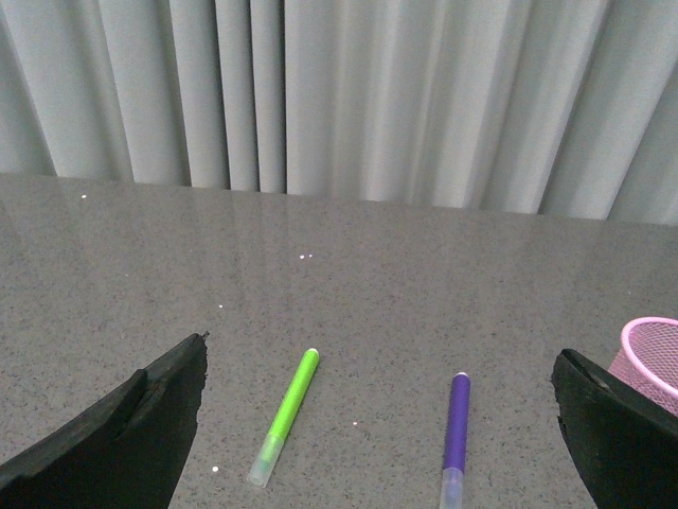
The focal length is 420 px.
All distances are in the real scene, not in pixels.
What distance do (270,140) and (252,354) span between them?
0.38 metres

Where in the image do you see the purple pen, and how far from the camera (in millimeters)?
(456, 425), 345 millimeters

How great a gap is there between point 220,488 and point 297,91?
20.44 inches

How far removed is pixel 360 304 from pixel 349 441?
0.17 m

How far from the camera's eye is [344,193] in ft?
2.41

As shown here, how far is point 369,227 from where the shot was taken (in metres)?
0.64

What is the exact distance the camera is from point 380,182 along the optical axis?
69.4 centimetres

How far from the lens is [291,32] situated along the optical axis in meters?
0.57

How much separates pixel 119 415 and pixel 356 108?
64.1cm

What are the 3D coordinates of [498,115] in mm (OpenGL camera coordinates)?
(242, 221, -638)

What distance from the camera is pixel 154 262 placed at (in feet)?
1.78

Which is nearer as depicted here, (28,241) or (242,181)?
(28,241)

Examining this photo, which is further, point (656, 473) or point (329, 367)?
point (329, 367)

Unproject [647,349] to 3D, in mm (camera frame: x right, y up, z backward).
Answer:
(252, -72, -342)

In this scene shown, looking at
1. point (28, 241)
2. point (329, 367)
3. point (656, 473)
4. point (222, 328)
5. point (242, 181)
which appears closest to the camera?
point (656, 473)

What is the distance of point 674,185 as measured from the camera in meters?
0.66

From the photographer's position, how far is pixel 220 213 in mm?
663

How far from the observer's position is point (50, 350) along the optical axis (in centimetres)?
40.9

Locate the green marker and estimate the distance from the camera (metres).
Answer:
(287, 415), 0.346 metres
